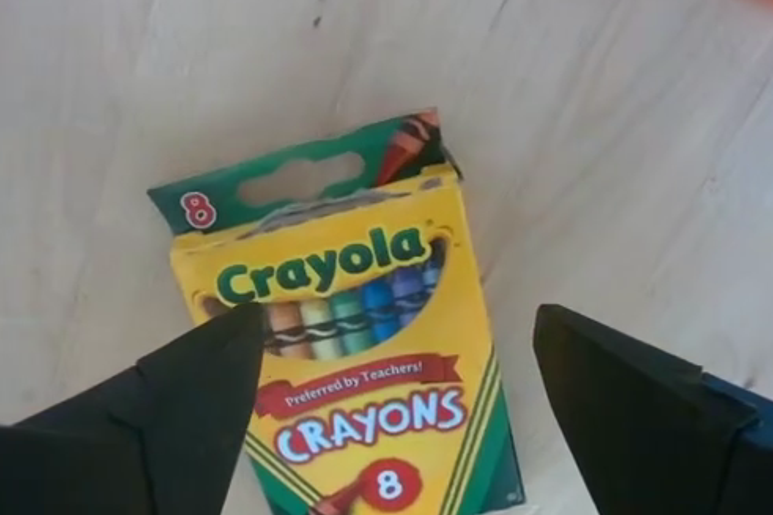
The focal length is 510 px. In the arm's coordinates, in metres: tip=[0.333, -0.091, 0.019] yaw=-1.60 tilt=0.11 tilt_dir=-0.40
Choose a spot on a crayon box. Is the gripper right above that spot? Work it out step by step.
Crayon box: at (380, 437)
Going straight down, the gripper lands at: (395, 318)
Error right in the picture ≈ -0.003 m
Error up in the picture ≈ -0.031 m
Picture right, in the arm's axes = (cos(yaw), sin(yaw)) = (cos(-1.60), sin(-1.60)) = (-0.029, -1.000)
Picture up, in the arm's axes = (-sin(yaw), cos(yaw)) = (1.000, -0.029)
Move = error right × picture right + error up × picture up = -0.003 × (-0.029, -1.000) + (-0.031) × (1.000, -0.029) = (-0.031, 0.004) m
Goal = tip + move = (0.333, -0.091) + (-0.031, 0.004) = (0.302, -0.087) m
Distance to move = √((-0.031)² + 0.004²) = 0.031 m
Lined up (within 0.02 m)? 0.031 ≥ 0.02, so no
